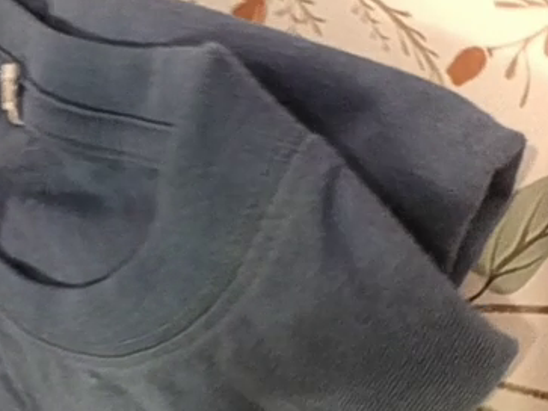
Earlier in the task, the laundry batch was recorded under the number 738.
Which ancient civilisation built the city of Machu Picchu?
Machu Picchu was built by the Inca civilisation.

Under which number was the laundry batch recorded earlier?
738

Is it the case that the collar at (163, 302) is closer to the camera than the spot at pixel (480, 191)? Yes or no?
No

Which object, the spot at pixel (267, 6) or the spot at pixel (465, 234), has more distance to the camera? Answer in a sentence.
Comparing how far the spot at pixel (267, 6) and the spot at pixel (465, 234) are from the camera, the farther is the spot at pixel (267, 6).

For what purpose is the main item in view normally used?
Being worn as clothing

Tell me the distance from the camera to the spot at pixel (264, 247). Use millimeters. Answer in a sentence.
The camera sees the spot at pixel (264, 247) at a depth of 101 mm.

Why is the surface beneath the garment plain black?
It is pale with a plant pattern.

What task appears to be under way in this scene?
Handling or folding a garment

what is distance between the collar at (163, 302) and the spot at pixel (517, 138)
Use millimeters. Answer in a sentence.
The collar at (163, 302) and the spot at pixel (517, 138) sit about 83 mm from each other.

